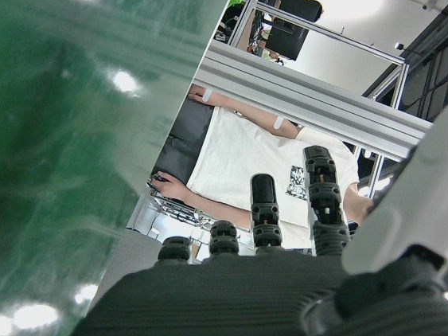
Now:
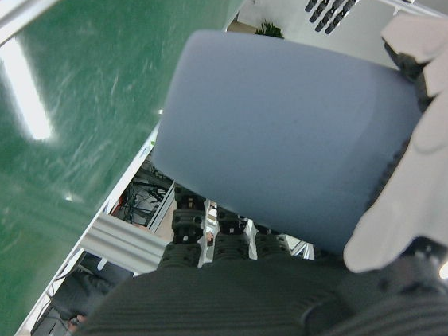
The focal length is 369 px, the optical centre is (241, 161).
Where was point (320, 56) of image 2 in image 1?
out of view
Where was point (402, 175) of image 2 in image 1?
moved
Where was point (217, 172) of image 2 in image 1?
out of view
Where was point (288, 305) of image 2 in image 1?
on the gripper
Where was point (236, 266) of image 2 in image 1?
on the gripper
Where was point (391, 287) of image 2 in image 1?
on the gripper
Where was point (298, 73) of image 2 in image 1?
out of view
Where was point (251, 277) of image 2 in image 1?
on the gripper
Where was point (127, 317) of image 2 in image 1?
on the gripper
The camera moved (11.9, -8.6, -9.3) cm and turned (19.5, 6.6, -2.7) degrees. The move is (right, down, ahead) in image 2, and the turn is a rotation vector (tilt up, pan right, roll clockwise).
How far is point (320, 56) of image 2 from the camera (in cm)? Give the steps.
In image 1: out of view, so can't triangulate
Estimated depth ≈ 11.4 cm
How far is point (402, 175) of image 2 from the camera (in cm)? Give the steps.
In image 1: it moved, so can't triangulate
Estimated depth ≈ 8.3 cm
